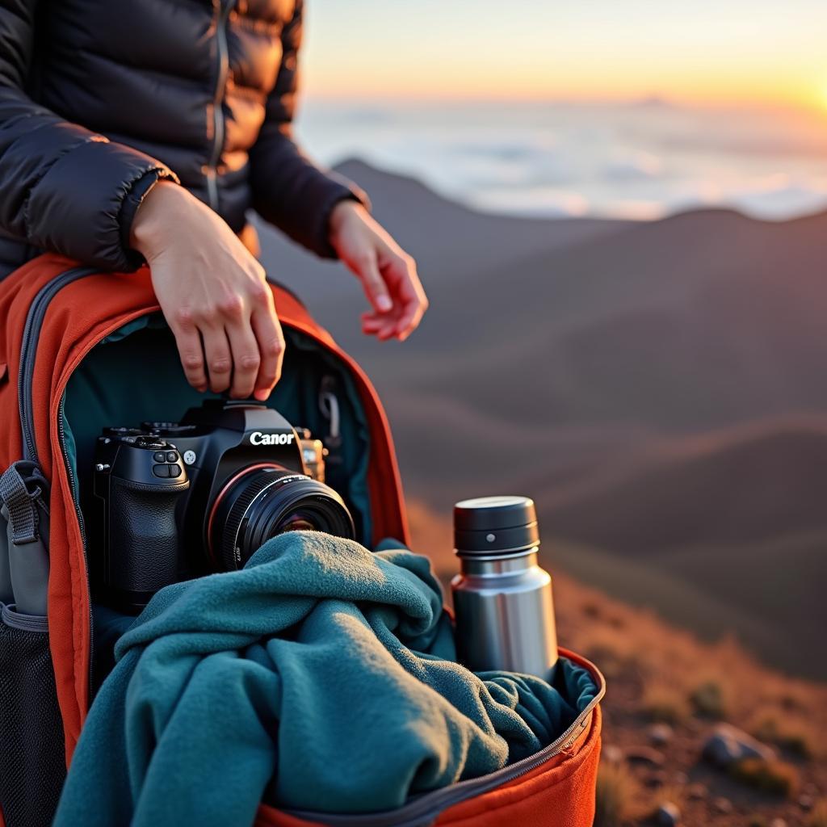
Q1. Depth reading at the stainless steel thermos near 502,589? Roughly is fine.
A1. approx. 93 cm

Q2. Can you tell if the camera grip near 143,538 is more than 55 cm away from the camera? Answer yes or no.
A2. yes

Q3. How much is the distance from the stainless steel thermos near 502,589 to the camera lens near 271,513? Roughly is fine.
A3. approx. 16 cm

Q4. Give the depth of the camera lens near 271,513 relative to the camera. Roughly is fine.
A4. approx. 88 cm

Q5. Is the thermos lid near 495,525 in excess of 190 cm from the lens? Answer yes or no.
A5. no

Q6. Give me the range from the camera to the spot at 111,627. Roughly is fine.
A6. approx. 88 cm

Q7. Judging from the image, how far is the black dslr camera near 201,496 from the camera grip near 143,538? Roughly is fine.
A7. approx. 5 cm

